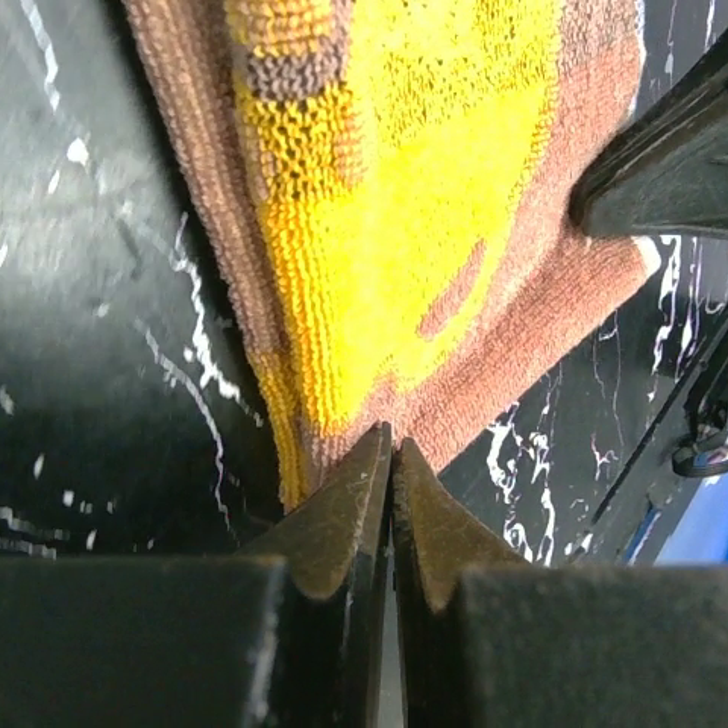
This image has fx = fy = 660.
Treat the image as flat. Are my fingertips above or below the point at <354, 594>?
Above

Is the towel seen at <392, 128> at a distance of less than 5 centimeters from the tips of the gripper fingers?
No

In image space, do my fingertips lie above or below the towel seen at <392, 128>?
Below

